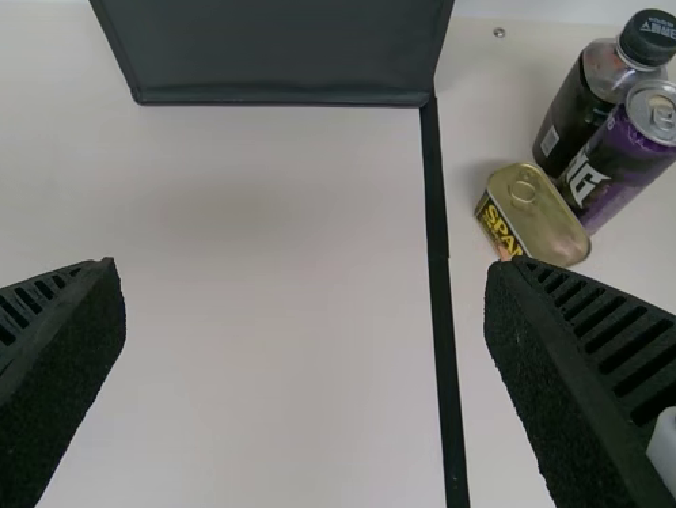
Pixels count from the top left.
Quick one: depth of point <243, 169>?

50 cm

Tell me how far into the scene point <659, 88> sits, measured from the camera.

36 cm

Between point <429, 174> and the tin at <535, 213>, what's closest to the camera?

The tin at <535, 213>

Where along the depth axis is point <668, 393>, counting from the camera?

7 cm

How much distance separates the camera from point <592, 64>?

41 cm

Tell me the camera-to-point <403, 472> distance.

40 cm

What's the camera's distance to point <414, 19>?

43 cm

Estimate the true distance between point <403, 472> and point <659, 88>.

33 cm

